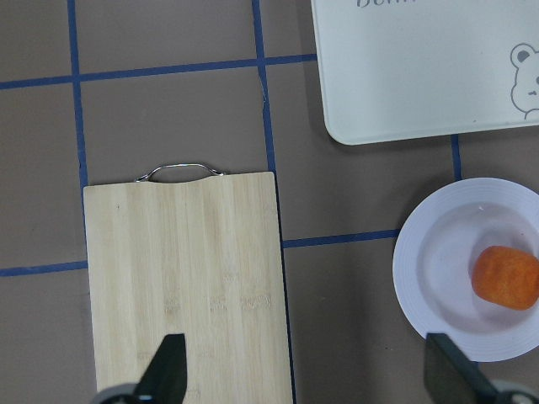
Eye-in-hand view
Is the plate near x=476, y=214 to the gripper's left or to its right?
Right.
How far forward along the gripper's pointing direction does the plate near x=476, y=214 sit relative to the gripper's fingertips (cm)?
33.3 cm.
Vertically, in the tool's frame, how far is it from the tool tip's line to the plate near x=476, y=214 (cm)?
Up 0.7 cm.
